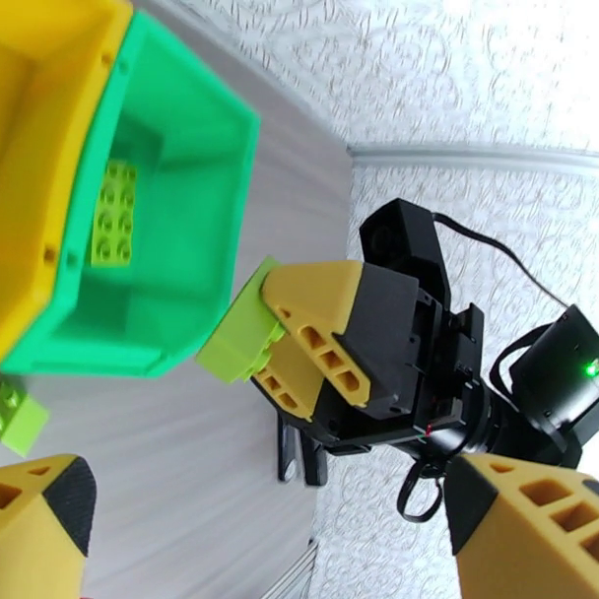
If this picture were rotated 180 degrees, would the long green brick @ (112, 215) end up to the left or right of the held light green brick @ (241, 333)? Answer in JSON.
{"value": "right"}

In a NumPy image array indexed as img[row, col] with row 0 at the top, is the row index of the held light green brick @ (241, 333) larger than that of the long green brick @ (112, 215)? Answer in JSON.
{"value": "yes"}

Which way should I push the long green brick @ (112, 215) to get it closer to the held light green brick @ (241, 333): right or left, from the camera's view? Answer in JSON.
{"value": "right"}

